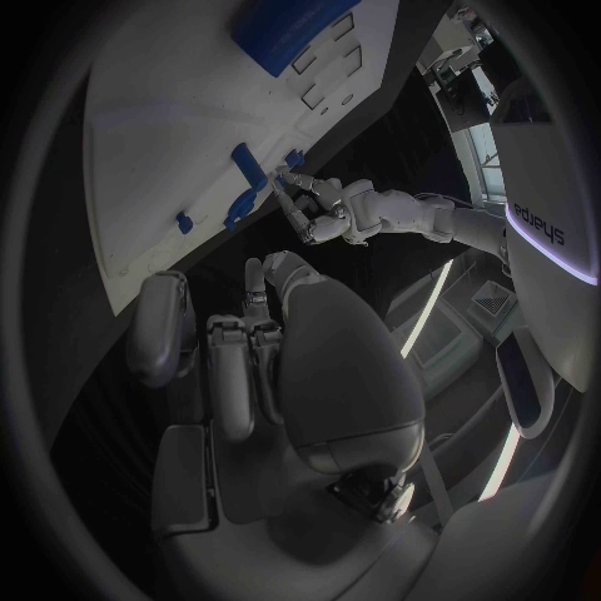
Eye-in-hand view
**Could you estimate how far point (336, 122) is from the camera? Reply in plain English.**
Along the camera's viewing axis, point (336, 122) is 262 mm out.

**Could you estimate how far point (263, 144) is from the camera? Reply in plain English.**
Along the camera's viewing axis, point (263, 144) is 169 mm out.

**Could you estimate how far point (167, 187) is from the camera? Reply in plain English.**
Along the camera's viewing axis, point (167, 187) is 85 mm out.

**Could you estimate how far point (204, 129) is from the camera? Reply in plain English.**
Along the camera's viewing axis, point (204, 129) is 75 mm out.

